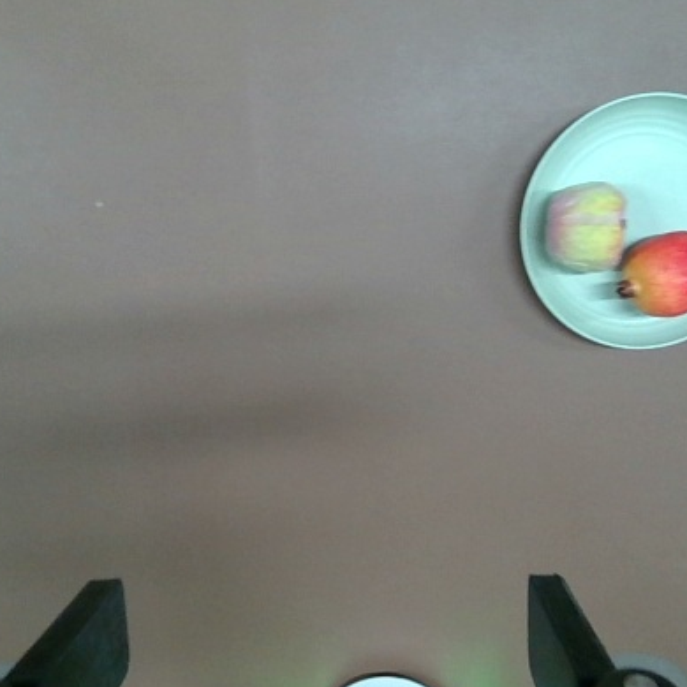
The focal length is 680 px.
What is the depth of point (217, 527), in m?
0.702
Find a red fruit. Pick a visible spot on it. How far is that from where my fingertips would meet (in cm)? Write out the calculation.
Where the fingertips would meet: pixel (327, 589), depth ≈ 16.4 cm
Red fruit: pixel (672, 272), depth ≈ 55.4 cm
Forward = object depth - fingertip depth = 55.4 - 16.4 = 39.0 cm
Right of the fingertips ≈ 25.5 cm
Down from the fingertips ≈ -11.6 cm
Distance = √(forward² + right² + down²) = √(39.0² + 25.5² + (-11.6)²) = 48.0 cm
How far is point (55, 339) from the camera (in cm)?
65.9
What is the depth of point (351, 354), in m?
0.659
